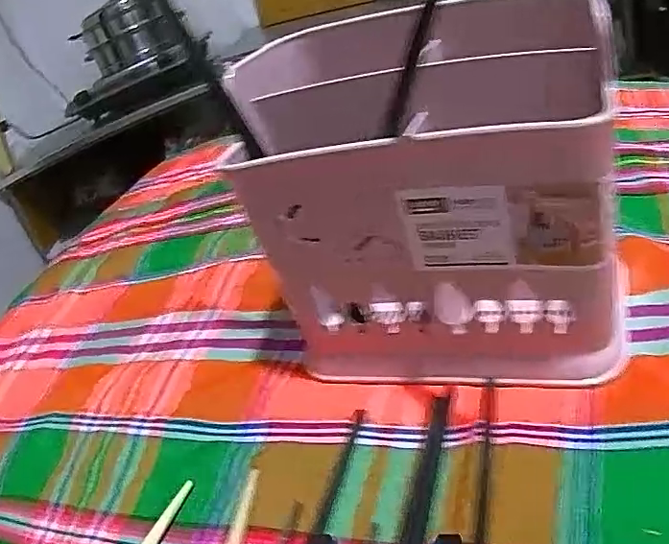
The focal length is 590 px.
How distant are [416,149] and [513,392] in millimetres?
106

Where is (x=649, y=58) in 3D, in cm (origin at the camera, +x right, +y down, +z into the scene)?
(88.5, -67.9, 148.5)

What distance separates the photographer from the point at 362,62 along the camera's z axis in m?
0.273

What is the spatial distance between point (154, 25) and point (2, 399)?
1266 mm

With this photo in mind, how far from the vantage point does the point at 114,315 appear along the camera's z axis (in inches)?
15.39

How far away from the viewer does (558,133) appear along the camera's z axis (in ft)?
0.558

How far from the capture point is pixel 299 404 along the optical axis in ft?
0.856

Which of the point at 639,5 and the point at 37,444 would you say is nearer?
the point at 37,444

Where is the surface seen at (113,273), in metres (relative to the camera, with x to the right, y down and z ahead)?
(-0.173, -0.004, 0.444)

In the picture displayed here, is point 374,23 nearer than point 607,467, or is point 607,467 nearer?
point 607,467

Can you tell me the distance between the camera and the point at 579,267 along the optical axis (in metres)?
0.197

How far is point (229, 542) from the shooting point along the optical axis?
0.668 ft

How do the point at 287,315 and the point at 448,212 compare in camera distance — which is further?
the point at 287,315

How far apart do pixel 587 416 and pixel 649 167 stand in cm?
21.1

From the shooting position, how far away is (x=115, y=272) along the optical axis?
0.443 m

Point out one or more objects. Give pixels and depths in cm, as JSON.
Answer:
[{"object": "pink utensil basket", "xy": [441, 243], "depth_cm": 21.2}, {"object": "black chopstick", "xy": [417, 521], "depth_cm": 19.1}, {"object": "steel pot", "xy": [124, 27], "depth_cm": 133.7}]

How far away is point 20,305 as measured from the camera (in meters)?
0.479

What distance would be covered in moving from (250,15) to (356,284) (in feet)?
5.353
